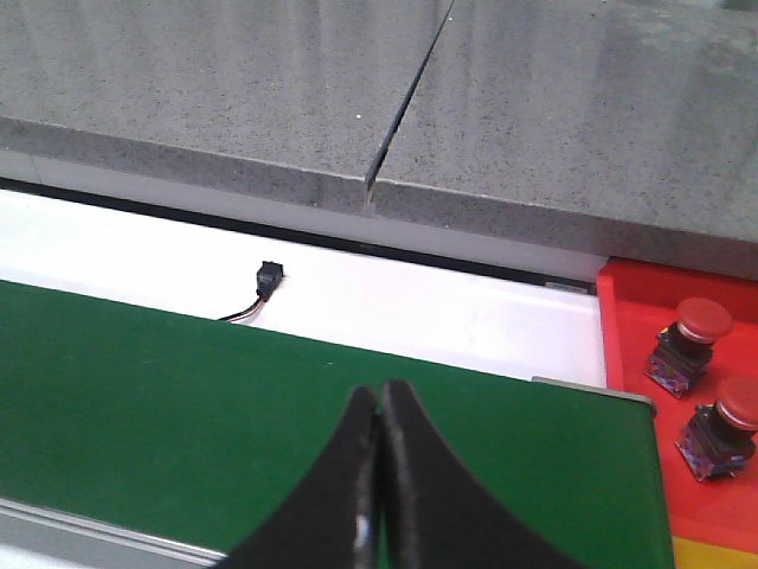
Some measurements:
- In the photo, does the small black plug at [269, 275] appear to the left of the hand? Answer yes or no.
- yes
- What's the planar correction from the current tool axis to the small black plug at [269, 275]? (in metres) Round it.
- The gripper should go 0.10 metres to the left and 0.12 metres down.
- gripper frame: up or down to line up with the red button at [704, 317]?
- In the gripper's own frame, pointing straight at the red button at [704, 317] requires the gripper to move down.
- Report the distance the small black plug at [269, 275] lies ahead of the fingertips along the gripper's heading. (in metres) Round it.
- About 0.40 metres, forward only.
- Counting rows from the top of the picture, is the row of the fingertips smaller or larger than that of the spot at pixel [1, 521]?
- The row number is smaller for the fingertips.
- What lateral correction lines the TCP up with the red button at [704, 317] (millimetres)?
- Approximately 231 millimetres to the right.
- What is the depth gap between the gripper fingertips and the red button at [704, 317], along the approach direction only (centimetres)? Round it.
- Approximately 29 centimetres.
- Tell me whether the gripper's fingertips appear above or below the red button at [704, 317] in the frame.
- The gripper's fingertips appear below the red button at [704, 317] in the frame.
